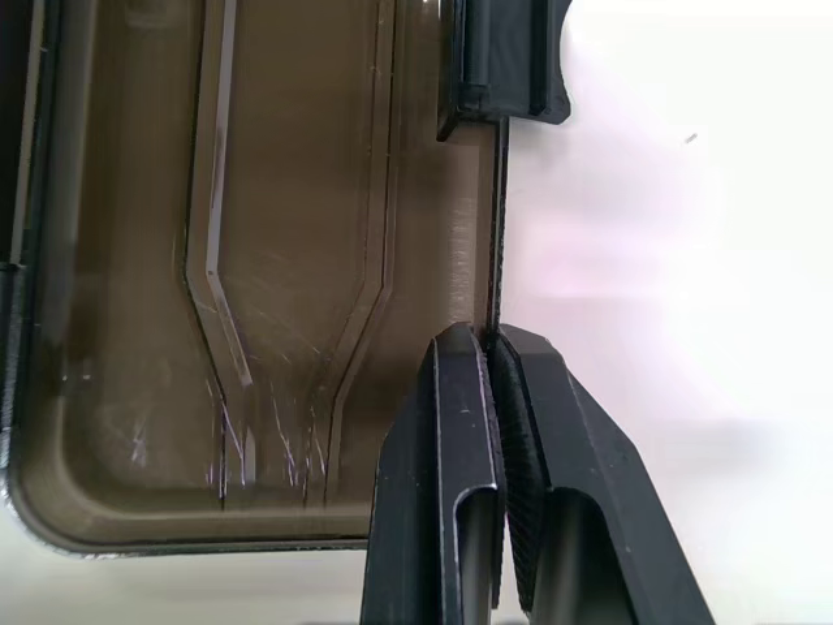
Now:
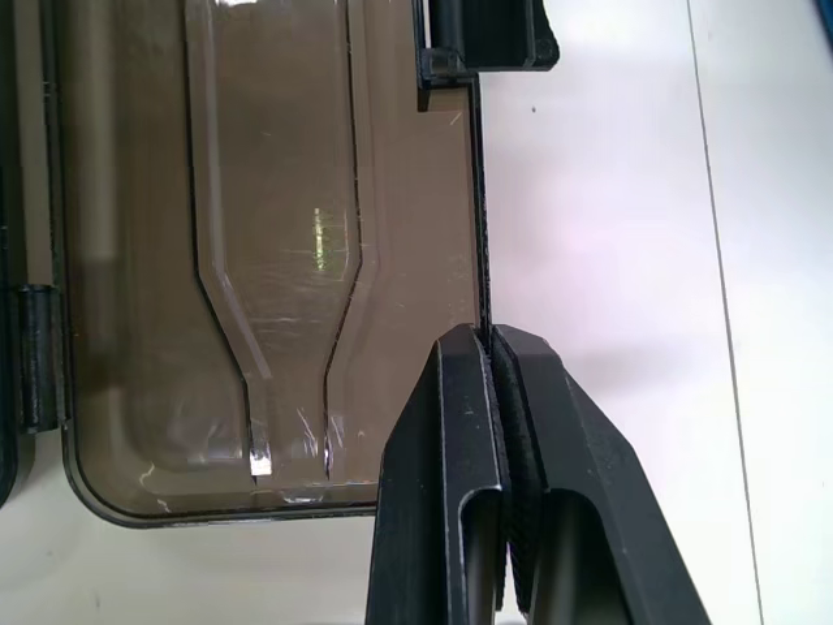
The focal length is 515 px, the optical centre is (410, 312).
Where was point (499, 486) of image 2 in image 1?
on the gripper
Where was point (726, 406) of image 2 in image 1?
out of view
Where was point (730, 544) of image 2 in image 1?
out of view
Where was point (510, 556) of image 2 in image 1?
on the gripper
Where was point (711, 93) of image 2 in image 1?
out of view
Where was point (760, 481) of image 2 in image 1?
out of view
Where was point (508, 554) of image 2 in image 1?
on the gripper
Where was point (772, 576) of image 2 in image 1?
out of view
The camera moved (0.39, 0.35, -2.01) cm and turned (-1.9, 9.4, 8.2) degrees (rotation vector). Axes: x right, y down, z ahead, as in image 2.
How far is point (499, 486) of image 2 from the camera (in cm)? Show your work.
In image 1: it moves with the camera, so can't triangulate
Depth by eye ≈ 5.8 cm
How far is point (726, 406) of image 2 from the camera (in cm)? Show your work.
In image 1: out of view, so can't triangulate
Depth by eye ≈ 19.7 cm
